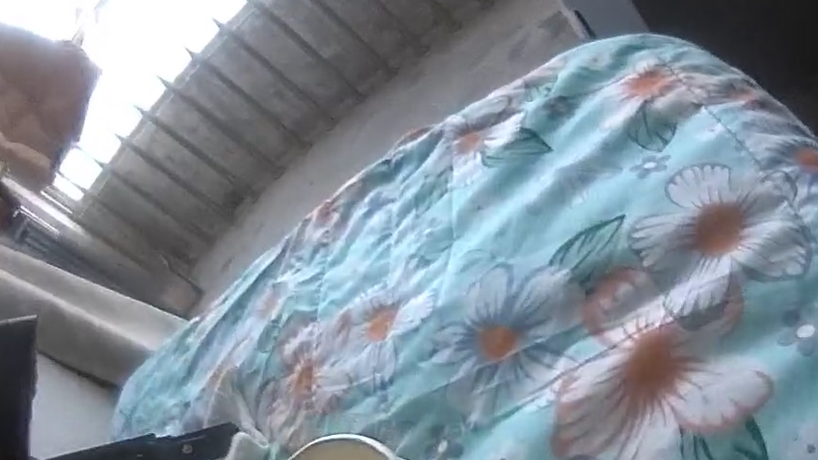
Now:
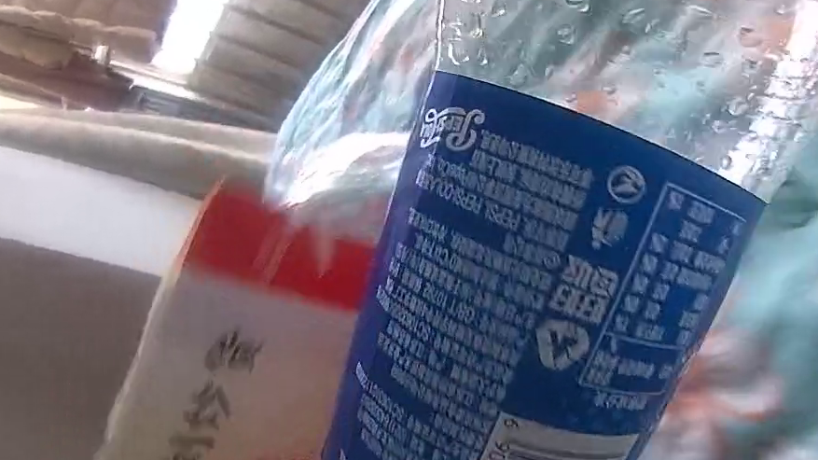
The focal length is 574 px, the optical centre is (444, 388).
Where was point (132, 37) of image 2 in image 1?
[28, 161]
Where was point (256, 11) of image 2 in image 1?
[153, 155]
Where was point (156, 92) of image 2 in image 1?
[37, 226]
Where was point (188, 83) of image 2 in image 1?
[74, 212]
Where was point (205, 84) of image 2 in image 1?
[89, 217]
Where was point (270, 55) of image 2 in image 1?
[156, 203]
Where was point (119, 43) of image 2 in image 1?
[15, 163]
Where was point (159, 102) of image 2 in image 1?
[38, 238]
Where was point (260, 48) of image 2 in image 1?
[148, 193]
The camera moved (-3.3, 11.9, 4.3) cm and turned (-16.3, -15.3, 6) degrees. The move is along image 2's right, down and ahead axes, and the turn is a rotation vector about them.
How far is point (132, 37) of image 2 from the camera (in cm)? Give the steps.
In image 1: (28, 161)
Lens distortion: too large to triangulate
Depth ≈ 129.4 cm
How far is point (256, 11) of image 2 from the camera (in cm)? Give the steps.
In image 1: (153, 155)
Lens distortion: too large to triangulate
Depth ≈ 181.0 cm
